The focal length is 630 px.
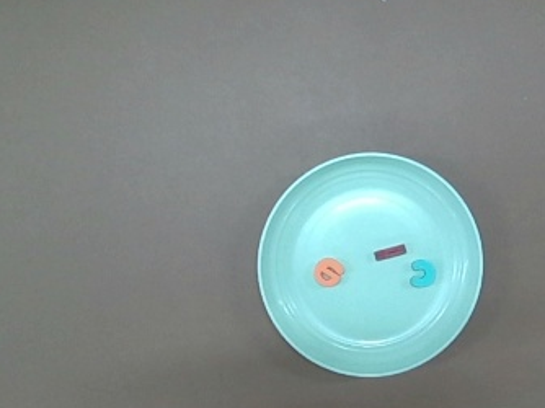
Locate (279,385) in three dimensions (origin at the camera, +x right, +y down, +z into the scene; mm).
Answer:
(7, 168, 576)

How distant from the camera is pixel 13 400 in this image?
1.947 feet

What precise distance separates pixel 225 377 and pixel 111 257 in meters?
0.15

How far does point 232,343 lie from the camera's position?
0.58 meters

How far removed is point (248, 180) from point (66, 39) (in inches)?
7.98

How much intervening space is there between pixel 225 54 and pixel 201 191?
0.407 feet

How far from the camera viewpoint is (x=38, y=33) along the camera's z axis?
594 millimetres

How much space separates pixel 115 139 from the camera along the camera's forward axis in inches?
23.17

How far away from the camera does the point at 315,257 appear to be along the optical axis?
0.57 meters

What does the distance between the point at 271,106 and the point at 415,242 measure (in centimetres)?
17.7

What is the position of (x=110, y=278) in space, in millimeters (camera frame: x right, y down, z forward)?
(-145, 68, 588)

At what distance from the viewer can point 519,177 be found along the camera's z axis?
56.2 centimetres

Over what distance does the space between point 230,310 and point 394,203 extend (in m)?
0.18

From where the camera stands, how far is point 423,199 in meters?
0.56

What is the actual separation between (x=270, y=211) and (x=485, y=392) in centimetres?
26.2

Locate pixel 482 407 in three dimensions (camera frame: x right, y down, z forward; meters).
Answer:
(0.196, 0.190, 0.562)

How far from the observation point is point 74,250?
0.59 metres

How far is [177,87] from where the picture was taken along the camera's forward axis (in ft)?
1.92
